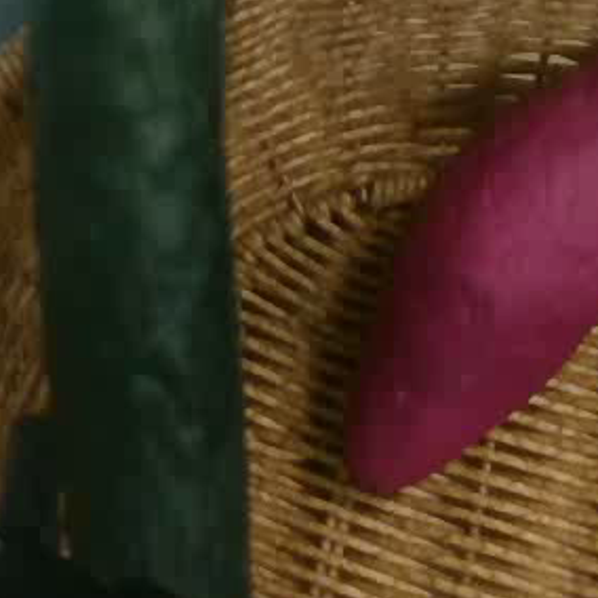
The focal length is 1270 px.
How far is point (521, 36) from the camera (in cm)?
28.9
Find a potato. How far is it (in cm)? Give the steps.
Location: (552, 217)
Edge pixels: (438, 179), (589, 330)
Apparent size = √((589 - 438)² + (330 - 179)²) = 214 px
Real size ≈ 4.3 cm
Distance from the camera = focal length × real size / apparent size = 1270 × 4.3 / 214 = 25.5 cm
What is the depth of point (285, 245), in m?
0.31
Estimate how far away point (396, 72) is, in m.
0.30
